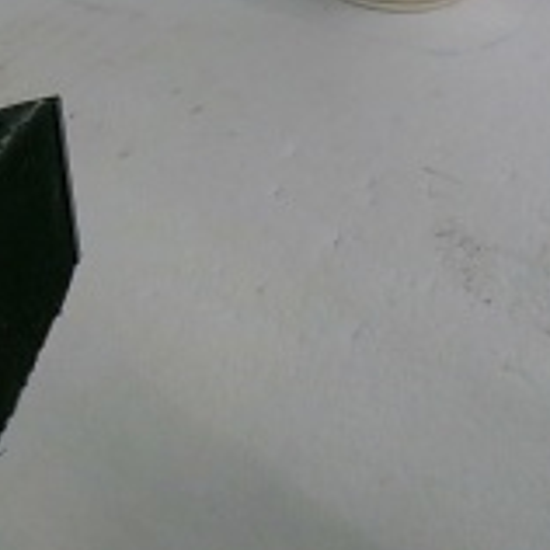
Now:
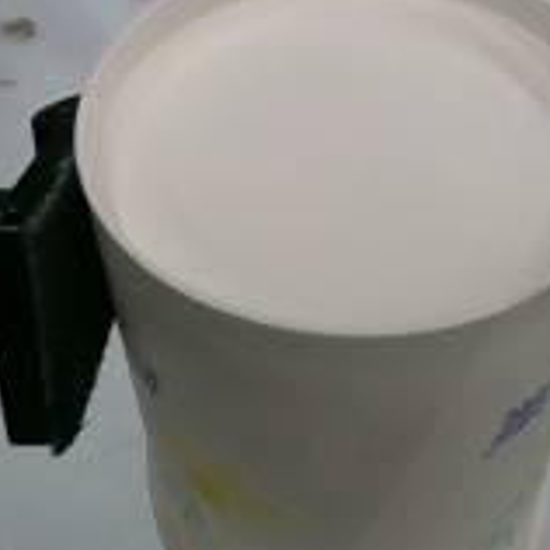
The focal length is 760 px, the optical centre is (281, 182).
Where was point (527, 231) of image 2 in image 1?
out of view
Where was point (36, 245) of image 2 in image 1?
on the gripper
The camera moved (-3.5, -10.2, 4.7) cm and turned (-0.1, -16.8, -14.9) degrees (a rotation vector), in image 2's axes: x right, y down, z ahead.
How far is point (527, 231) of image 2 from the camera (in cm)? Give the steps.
In image 1: out of view, so can't triangulate
Estimated depth ≈ 7.6 cm
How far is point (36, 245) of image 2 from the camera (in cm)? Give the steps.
In image 1: it moves with the camera, so can't triangulate
Estimated depth ≈ 7.6 cm
